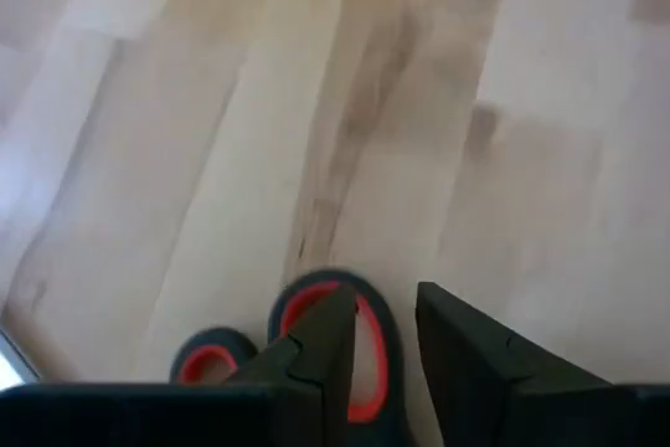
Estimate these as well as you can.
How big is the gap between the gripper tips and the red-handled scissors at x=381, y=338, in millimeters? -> 20 millimeters
